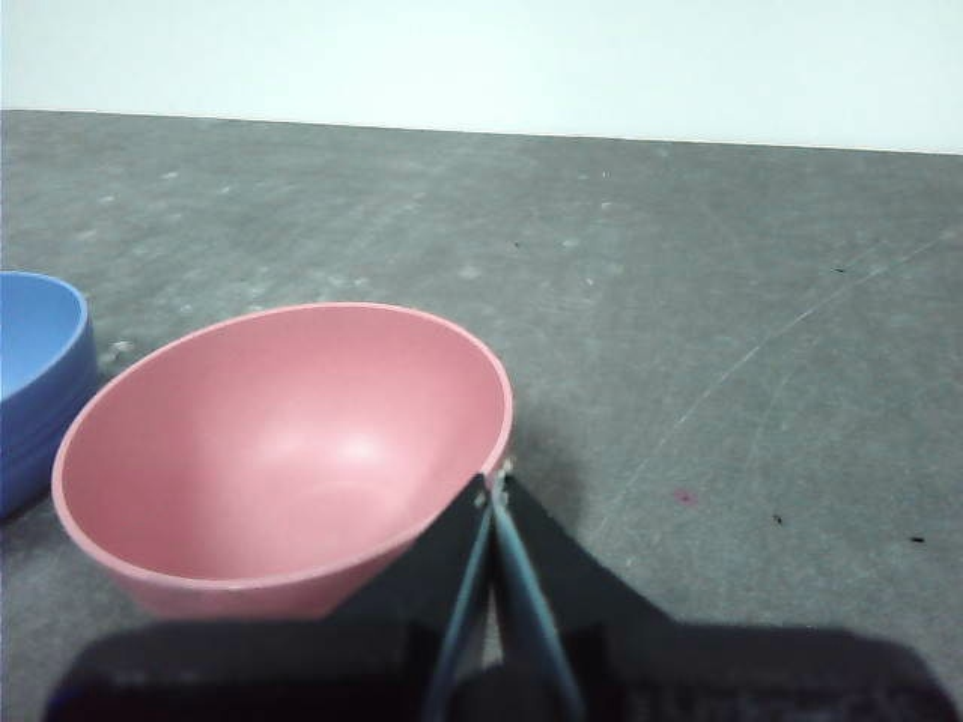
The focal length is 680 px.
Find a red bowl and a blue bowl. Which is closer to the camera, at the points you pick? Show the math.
Red bowl: pixel (262, 462), depth ≈ 28.3 cm
Blue bowl: pixel (32, 319), depth ≈ 32.8 cm
Comparison: 28.3 < 32.8
Closer: red bowl
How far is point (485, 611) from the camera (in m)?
0.117
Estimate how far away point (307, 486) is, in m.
0.285
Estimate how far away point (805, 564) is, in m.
0.263
